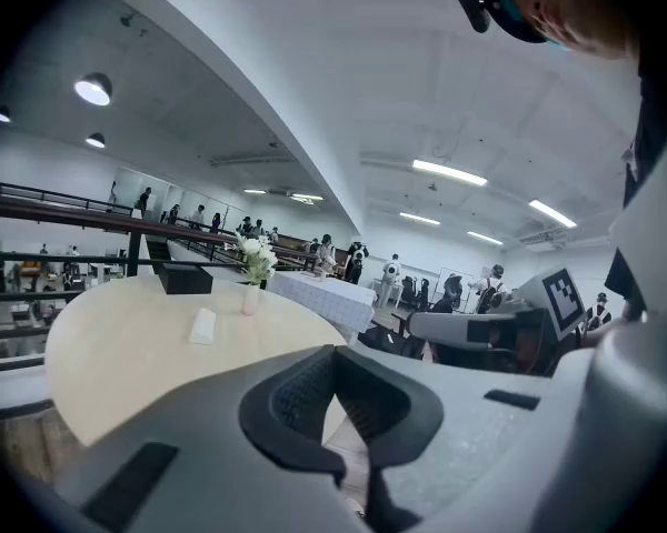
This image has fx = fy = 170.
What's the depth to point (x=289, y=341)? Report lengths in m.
About 0.537 m.

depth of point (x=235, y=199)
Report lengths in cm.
Roughly 473.9 cm from the viewpoint.

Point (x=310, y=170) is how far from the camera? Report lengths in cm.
That's 212.3 cm.

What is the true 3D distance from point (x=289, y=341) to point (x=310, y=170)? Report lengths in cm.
It comes to 225.0 cm.

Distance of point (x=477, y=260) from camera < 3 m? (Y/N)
N.

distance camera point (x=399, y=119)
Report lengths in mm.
Close to 2015 mm.

